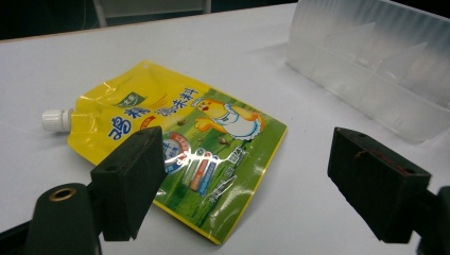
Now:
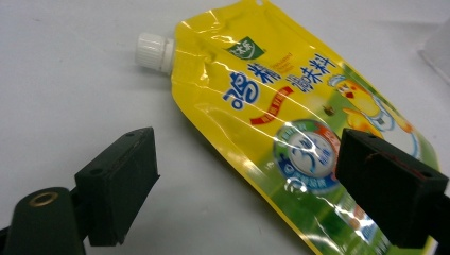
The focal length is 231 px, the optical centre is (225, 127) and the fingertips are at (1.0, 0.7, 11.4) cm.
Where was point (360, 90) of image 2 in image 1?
[214, 103]
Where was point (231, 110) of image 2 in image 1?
[113, 141]
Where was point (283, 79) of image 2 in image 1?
[152, 112]
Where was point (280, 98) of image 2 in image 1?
[145, 124]
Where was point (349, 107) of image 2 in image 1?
[201, 116]
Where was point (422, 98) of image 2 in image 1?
[285, 94]
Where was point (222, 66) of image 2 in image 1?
[106, 116]
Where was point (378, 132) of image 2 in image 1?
[221, 126]
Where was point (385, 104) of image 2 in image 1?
[239, 106]
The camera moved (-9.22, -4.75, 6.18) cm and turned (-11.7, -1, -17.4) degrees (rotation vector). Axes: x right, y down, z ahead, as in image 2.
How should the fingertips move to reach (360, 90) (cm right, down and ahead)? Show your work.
Same point in image 1: (214, 103)
Lens distortion: small
With the camera's turn undone = (214, 103) rotated by (11.7, 1, 17.4) degrees = (233, 53)
Disparity in x = 233 − 360 = -127 px
Pixels from centre = 233 − 225 = 8 px
Depth = (focal length × move right − pixels from centre × move ahead) / disparity = (231 × (-9.22) − 8 × 6.18) / (-127) = (-2129.82 − 49.44) / (-127) = -2179.26 / (-127) = 17.2 cm
Right of the camera = (x − centre x) × depth / focal length = (360 − 225) × 17.2 / 231 = 10.1 cm
Down from the camera = (y − centre y) × depth / focal length = (90 − 127) × 17.2 / 231 = -2.8 cm
Offset = (right, down, depth) − fingertips = (10.1, -2.8, 17.2) − (1.0, 0.7, 11.4) = (9.1, -3.5, 5.8) cm
Between the fingers? no
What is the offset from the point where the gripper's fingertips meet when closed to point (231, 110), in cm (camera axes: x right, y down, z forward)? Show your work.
Same point in image 1: (113, 141)
Lens distortion: small
With the camera's turn undone = (113, 141) rotated by (11.7, 1, 17.4) degrees = (123, 60)
Disparity in x = 123 − 231 = -108 px
Pixels from centre = 123 − 225 = -102 px
Depth = (focal length × move right − pixels from centre × move ahead) / disparity = (231 × (-9.22) − (-102) × 6.18) / (-108) = (-2129.82 − (-630.36)) / (-108) = -1499.46 / (-108) = 13.9 cm
Right of the camera = (x − centre x) × depth / focal length = (231 − 225) × 13.9 / 231 = 0.4 cm
Down from the camera = (y − centre y) × depth / focal length = (110 − 127) × 13.9 / 231 = -1.0 cm
Offset = (right, down, depth) − fingertips = (0.4, -1.0, 13.9) − (1.0, 0.7, 11.4) = (-0.6, -1.7, 2.5) cm
Between the fingers? no
